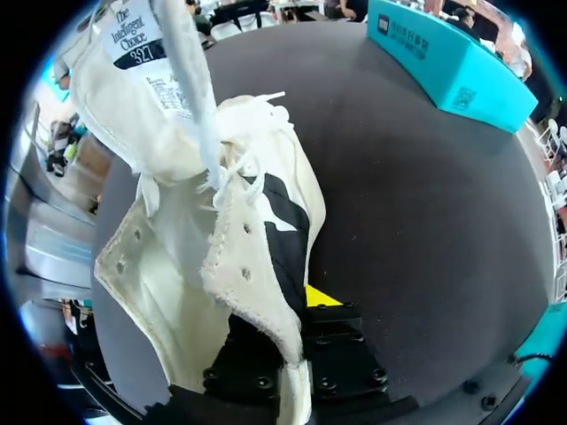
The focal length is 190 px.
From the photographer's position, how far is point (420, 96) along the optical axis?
0.199 metres

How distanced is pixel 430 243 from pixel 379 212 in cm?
5.9

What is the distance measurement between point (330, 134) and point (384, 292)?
16.5cm

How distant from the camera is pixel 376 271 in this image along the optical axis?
13.9 centimetres

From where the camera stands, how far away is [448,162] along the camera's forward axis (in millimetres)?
160

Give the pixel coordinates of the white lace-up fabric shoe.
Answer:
(222, 257)

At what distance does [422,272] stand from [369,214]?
0.237ft

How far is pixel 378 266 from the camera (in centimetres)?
14.0

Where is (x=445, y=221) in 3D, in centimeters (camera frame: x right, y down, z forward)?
(14.7, 0.4, 14.2)

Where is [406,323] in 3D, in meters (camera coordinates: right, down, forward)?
(0.094, 0.091, 0.121)

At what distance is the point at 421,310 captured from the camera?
0.400 feet

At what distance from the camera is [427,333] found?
11.3 cm

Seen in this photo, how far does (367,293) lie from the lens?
13.5 centimetres

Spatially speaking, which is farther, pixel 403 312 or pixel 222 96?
pixel 222 96

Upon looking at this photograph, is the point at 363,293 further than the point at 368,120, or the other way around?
the point at 368,120

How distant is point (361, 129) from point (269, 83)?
0.165m

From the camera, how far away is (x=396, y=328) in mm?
121

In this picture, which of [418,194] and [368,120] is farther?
[368,120]
